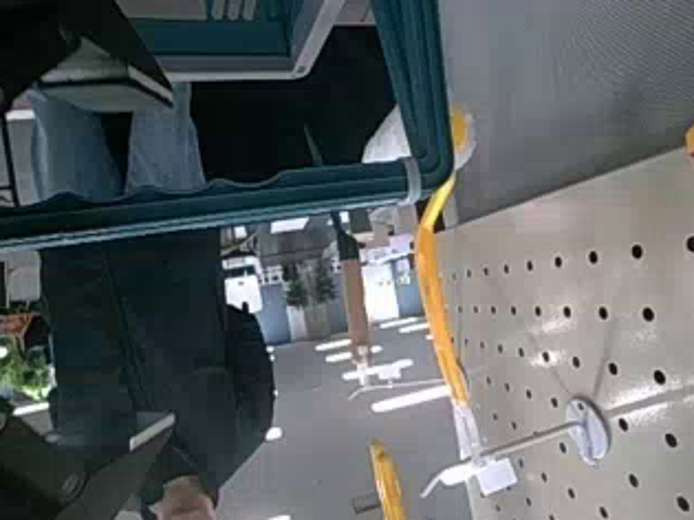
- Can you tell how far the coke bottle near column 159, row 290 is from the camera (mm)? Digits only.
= Coke bottle not visible.
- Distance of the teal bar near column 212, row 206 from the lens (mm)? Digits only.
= 148
